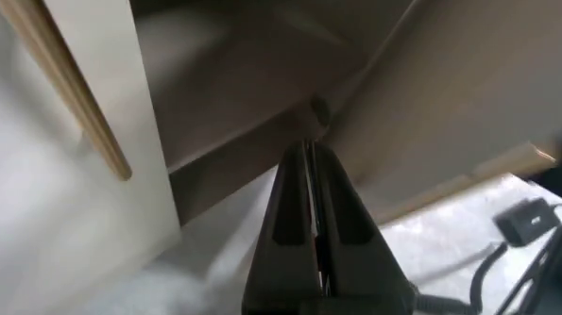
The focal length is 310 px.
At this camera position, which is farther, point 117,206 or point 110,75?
point 117,206

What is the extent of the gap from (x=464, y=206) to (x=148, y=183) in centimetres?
87.8

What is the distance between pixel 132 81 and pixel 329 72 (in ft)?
1.08

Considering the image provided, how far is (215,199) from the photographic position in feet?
1.98

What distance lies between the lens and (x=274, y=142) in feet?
2.26

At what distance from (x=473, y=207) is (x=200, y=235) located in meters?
0.78

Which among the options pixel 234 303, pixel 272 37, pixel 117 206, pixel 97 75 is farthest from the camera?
pixel 234 303

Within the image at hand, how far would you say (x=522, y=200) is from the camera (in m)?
0.96

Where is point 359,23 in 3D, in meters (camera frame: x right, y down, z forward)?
(0.123, -0.211, 0.486)

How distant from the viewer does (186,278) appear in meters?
0.64

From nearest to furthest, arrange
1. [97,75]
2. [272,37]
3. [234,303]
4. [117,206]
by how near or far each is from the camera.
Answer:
1. [97,75]
2. [117,206]
3. [272,37]
4. [234,303]

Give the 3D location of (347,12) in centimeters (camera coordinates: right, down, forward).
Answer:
(10.5, -22.9, 49.1)

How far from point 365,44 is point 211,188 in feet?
1.25

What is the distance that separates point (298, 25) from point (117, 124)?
0.36m

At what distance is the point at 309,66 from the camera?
1.543ft

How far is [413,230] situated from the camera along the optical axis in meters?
0.80

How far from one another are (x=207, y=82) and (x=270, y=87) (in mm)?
86

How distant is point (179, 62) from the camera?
15.86 inches

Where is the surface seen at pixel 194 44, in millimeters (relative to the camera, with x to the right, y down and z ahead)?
(-117, -152, 421)

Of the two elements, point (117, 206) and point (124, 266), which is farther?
point (124, 266)

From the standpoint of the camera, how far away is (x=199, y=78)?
403mm

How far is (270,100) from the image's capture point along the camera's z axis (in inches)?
16.80

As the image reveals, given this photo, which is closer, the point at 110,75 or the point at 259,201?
the point at 110,75
